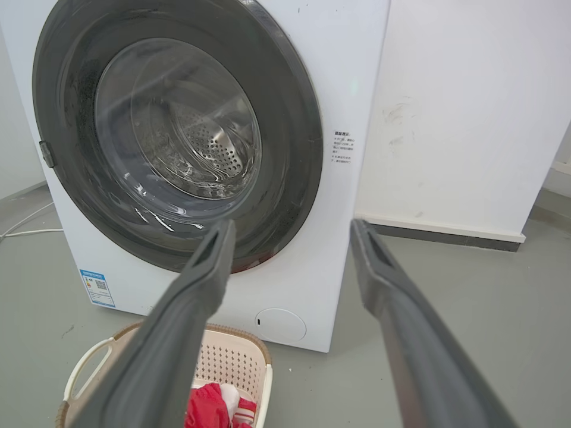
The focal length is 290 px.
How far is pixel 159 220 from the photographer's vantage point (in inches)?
22.22

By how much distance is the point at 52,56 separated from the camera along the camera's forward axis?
430mm

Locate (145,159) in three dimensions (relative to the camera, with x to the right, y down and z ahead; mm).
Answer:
(-282, -110, 587)

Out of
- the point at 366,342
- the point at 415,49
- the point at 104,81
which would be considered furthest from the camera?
the point at 415,49

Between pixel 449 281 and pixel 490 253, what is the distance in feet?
0.920

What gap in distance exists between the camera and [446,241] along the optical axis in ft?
3.615

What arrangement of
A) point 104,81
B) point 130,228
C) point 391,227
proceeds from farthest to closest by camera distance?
1. point 391,227
2. point 130,228
3. point 104,81

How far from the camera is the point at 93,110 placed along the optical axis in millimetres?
496

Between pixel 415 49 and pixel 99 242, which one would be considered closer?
pixel 99 242

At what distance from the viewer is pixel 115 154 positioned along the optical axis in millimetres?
549

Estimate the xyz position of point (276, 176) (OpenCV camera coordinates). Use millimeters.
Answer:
(-15, -58, 451)

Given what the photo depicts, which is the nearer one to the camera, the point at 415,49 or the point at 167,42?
the point at 167,42

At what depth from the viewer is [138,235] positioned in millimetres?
563

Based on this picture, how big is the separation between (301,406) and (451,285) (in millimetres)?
610

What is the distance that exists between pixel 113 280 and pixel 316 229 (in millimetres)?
504

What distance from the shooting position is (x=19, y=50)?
0.461m

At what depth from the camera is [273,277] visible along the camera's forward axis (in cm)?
58.4

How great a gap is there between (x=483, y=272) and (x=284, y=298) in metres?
0.763

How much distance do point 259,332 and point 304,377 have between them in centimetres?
13.8

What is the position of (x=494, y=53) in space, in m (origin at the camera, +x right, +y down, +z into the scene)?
(0.602, -0.463, 0.819)

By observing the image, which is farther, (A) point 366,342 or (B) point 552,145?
(B) point 552,145

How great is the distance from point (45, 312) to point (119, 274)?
29.6 centimetres

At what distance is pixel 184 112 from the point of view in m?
0.516
